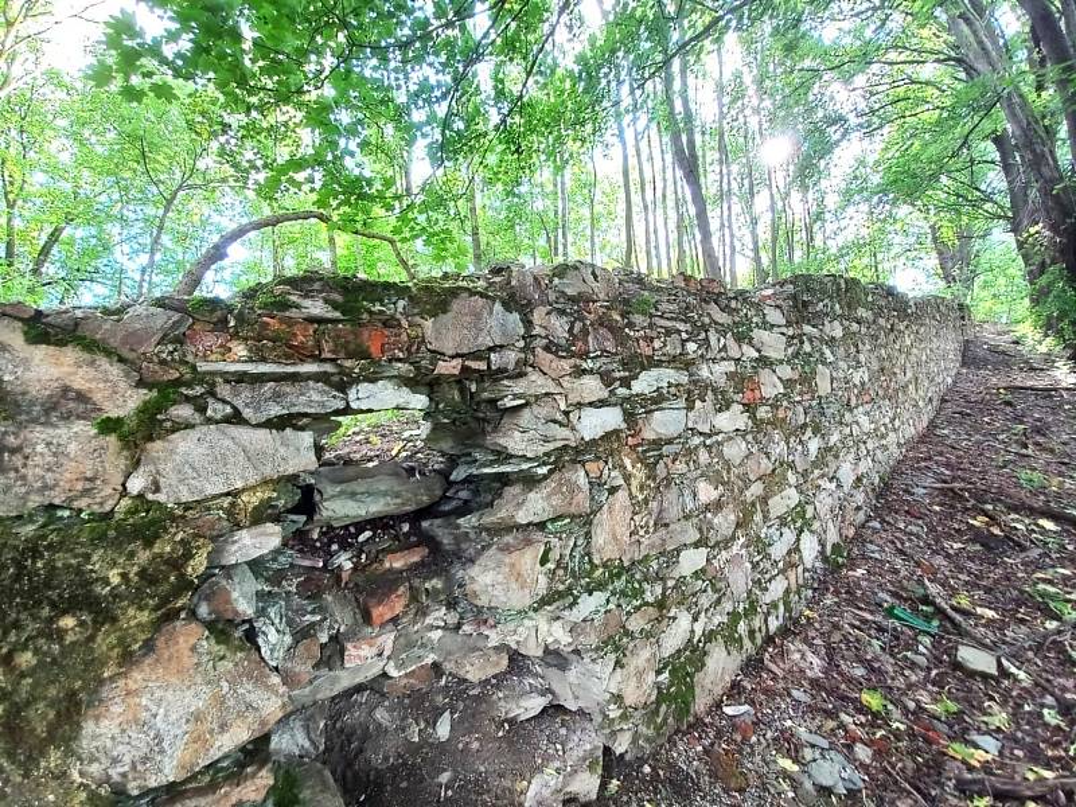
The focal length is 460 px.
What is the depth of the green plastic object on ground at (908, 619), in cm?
276.8
